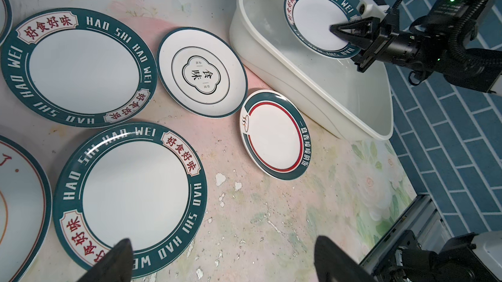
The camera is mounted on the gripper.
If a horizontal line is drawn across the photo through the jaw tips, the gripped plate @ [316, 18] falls above it.
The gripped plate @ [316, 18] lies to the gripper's right.
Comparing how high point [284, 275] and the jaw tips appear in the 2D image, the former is lower.
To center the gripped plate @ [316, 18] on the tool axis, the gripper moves 18.5 centimeters right and 8.6 centimeters up.
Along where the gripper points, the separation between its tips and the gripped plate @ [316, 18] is 38.7 centimeters.
